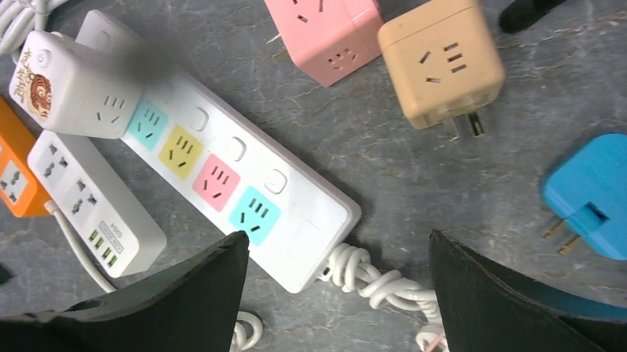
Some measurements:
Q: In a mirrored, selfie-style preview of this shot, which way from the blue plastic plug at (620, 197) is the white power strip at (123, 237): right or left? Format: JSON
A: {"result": "right"}
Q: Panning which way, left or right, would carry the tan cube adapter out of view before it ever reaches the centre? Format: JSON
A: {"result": "left"}
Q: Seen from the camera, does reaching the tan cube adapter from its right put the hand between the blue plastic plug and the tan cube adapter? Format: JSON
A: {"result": "yes"}
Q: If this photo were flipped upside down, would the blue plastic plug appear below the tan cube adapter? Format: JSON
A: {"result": "no"}
